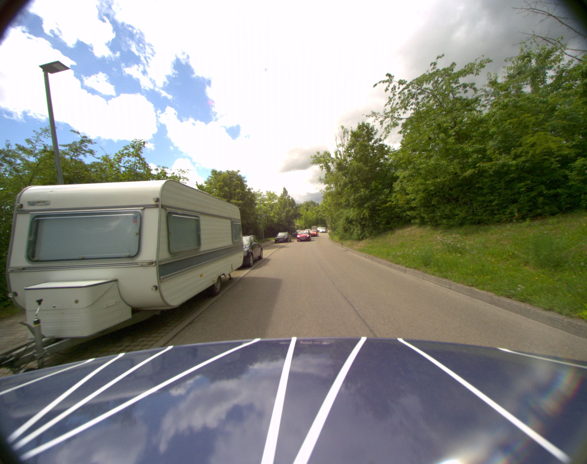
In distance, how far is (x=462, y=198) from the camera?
8284mm

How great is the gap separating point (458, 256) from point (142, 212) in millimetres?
8077

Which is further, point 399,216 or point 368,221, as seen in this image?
point 368,221

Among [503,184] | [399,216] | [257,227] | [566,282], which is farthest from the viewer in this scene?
[257,227]

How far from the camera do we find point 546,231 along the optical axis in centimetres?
586

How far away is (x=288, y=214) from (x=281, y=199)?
3.68m

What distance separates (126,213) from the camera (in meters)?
2.91

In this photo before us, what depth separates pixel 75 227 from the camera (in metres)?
2.97

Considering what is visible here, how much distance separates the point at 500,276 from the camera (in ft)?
15.4

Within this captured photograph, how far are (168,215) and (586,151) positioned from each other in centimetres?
1049

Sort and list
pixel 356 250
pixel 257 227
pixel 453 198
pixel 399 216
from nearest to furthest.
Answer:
pixel 453 198 → pixel 399 216 → pixel 356 250 → pixel 257 227

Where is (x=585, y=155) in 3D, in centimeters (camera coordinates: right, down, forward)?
(840, -227, 595)

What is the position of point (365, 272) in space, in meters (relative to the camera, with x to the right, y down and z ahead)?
(2.79, 1.48, 8.08)

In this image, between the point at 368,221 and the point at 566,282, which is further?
the point at 368,221

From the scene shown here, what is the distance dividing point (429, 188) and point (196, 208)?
8870 millimetres

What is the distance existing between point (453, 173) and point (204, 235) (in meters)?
8.43

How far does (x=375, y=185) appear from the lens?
14000 millimetres

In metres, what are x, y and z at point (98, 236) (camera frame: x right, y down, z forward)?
(-2.79, 0.04, 2.93)

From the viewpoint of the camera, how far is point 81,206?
2935mm

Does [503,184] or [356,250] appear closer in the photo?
[503,184]

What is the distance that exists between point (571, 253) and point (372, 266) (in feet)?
18.0

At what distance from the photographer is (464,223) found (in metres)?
8.55

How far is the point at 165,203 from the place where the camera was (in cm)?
318
